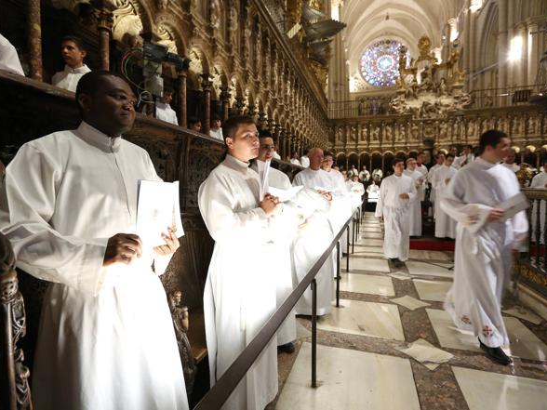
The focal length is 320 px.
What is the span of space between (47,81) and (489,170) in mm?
5321

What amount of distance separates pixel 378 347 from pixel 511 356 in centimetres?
108

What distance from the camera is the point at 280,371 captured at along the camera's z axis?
2516mm

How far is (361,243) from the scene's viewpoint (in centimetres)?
822

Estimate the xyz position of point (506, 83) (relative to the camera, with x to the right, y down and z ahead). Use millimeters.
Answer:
(12658, -6618, 17184)

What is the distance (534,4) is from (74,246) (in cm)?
2120

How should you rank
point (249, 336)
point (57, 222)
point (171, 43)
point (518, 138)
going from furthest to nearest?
point (518, 138) → point (171, 43) → point (249, 336) → point (57, 222)

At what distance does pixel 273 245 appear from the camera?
2.38 meters

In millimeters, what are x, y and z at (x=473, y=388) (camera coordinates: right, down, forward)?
(1428, 1306, 2252)

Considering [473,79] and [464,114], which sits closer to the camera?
[464,114]

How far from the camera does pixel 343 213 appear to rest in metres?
5.33

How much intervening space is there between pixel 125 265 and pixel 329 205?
3076mm

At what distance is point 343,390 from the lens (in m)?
2.25

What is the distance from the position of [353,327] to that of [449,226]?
549cm

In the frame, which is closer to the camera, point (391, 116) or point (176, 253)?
point (176, 253)

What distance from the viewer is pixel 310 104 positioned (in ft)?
46.1

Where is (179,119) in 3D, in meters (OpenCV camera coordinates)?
(-1.33, -1.21, 4.43)

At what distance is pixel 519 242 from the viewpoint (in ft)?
8.90

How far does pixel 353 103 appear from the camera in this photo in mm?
30468

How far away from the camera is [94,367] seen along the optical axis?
1148mm

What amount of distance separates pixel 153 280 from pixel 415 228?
8029 millimetres

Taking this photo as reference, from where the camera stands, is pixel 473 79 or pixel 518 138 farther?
pixel 473 79

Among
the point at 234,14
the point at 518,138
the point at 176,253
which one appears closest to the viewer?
the point at 176,253
